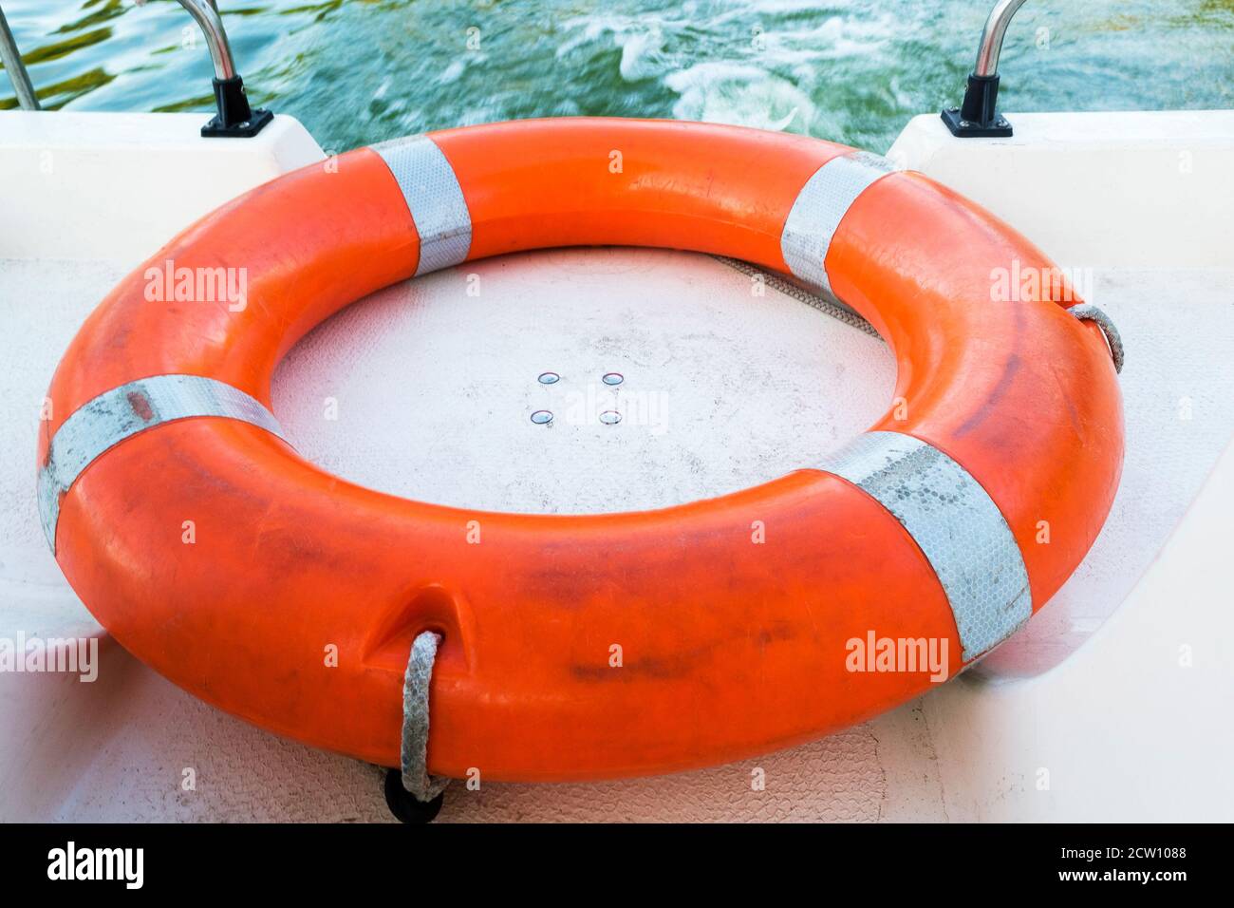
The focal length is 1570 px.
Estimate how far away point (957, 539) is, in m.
1.02
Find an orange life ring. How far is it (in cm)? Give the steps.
Location: (608, 571)
Edges: (46, 497), (1119, 438)
Apparent size = sqrt((1119 - 46)**2 + (497 - 438)**2) = 1075 px
Actual size ~ 71.0 cm
Depth = focal length * actual size / apparent size = 1570 * 71.0 / 1075 = 103.7 cm
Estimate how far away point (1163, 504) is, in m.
1.26
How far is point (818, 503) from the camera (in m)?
1.02
